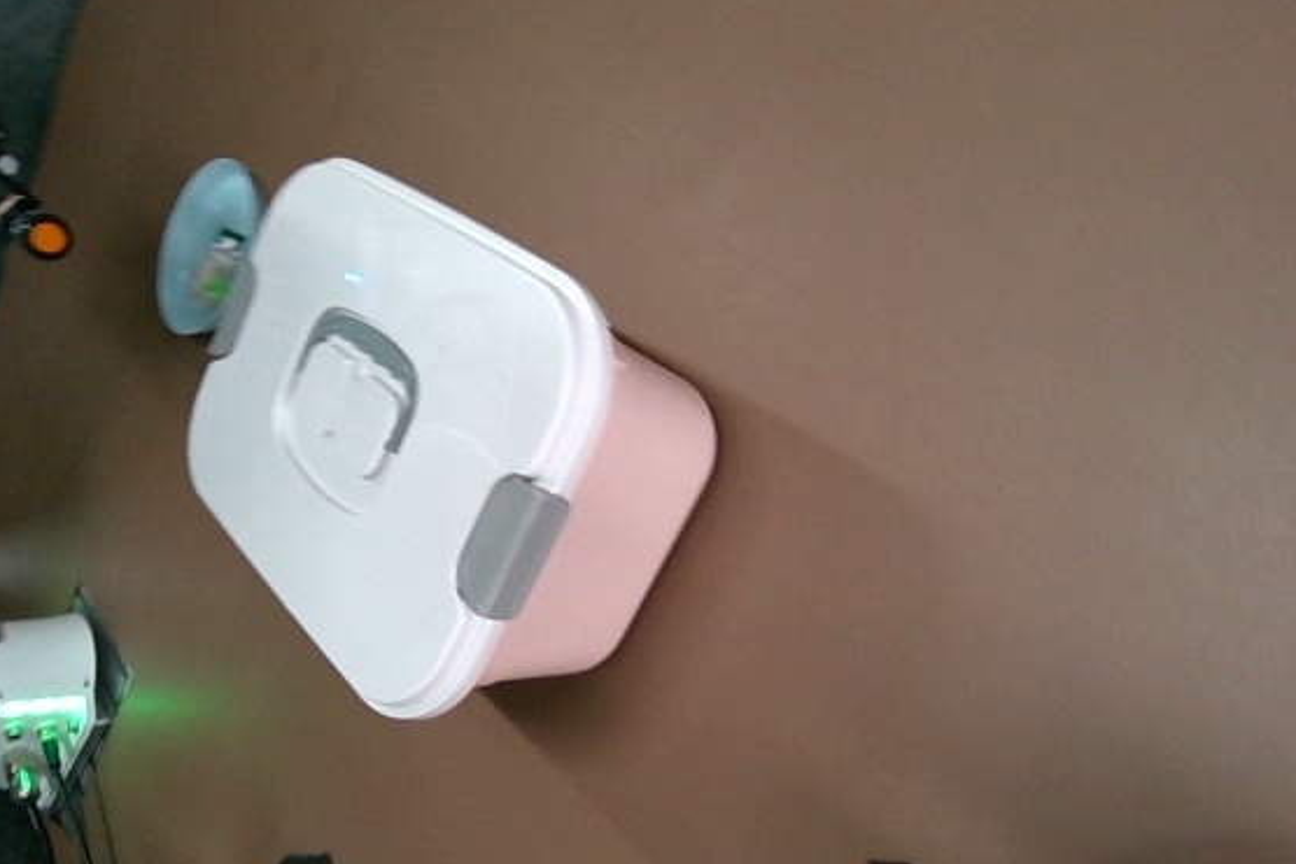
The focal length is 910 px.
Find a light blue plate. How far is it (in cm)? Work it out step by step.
Pixel: (220, 201)
Endpoints: (173, 331), (236, 161)
Size in pixels = √((236 - 173)² + (331 - 161)²) = 181 px
True size ≈ 18.8 cm
Distance = focal length × true size / size in pixels = 910 × 18.8 / 181 = 94.5 cm
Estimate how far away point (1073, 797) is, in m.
0.396
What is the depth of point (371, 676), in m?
0.455
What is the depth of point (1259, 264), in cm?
37.6
